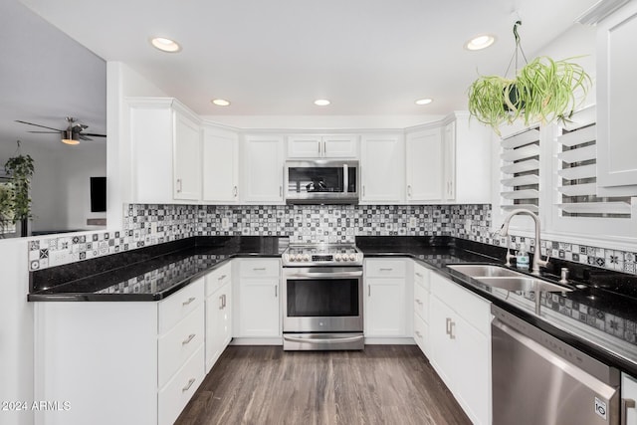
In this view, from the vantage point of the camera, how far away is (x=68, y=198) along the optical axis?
172cm

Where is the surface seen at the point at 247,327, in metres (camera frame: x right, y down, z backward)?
(-0.67, 1.08, -2.81)

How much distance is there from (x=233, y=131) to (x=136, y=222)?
1.29m

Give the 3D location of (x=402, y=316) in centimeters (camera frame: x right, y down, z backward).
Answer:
(79, 97, -281)

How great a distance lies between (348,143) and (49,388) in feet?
9.23

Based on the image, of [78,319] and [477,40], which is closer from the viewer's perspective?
[78,319]

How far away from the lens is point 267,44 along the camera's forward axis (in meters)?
1.88

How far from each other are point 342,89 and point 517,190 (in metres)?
1.65

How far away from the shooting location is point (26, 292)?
1492mm

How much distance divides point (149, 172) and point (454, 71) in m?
2.42

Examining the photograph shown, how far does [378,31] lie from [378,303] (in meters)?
2.20

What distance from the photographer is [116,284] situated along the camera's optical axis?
1685 mm

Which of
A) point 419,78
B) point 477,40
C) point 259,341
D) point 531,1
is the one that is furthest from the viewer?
point 259,341

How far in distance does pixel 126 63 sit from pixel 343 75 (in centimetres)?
158

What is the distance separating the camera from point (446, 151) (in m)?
2.83

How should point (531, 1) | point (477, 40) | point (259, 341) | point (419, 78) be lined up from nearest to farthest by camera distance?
point (531, 1) < point (477, 40) < point (419, 78) < point (259, 341)

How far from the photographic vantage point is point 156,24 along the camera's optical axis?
1.70 metres

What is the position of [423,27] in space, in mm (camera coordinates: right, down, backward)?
(605, -1066, -1725)

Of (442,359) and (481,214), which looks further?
(481,214)

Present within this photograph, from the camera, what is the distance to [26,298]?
1.49 metres

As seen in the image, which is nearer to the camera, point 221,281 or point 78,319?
point 78,319

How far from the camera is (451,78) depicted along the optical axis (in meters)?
2.40

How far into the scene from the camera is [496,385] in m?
1.47
